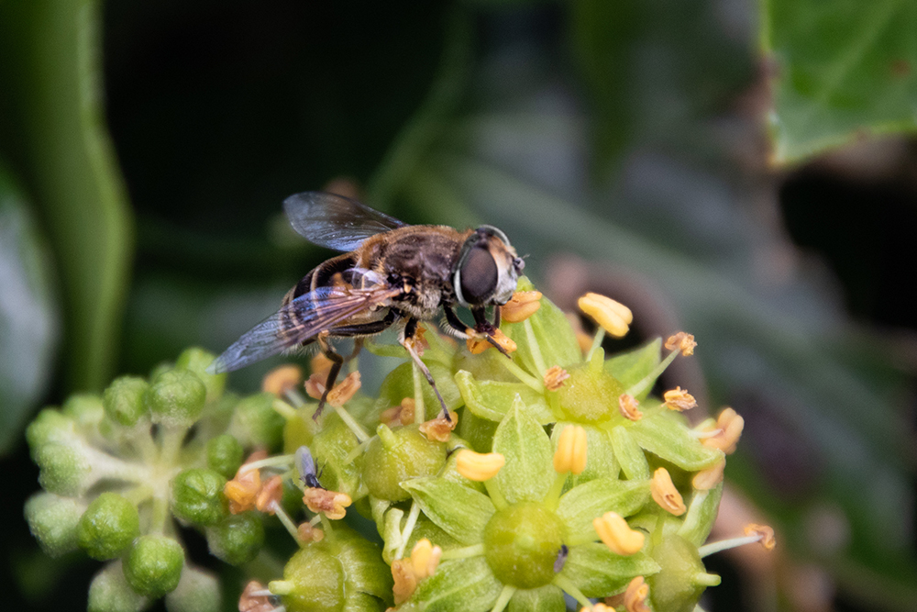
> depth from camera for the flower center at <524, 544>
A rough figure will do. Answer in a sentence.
I'd estimate 5 cm.
